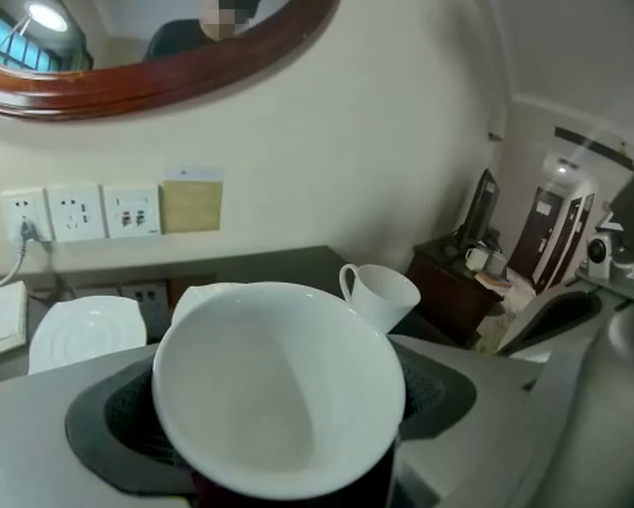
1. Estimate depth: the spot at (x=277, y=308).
10.2cm
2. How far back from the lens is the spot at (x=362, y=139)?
47.3cm
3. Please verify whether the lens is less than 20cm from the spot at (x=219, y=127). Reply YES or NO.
NO
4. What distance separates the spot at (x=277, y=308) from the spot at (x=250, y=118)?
33.4cm
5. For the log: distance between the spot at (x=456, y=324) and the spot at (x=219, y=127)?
123.1cm
